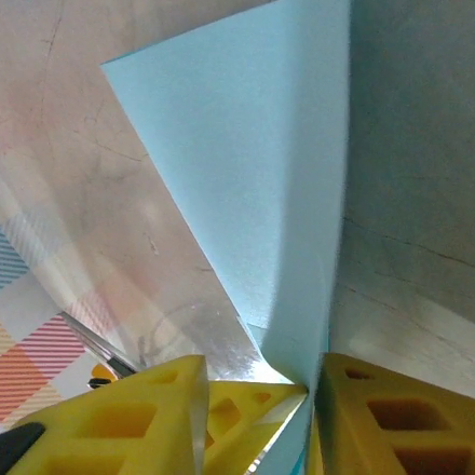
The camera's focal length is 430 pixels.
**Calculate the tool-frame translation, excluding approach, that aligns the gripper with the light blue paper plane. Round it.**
0 in to the left, then 2 in up

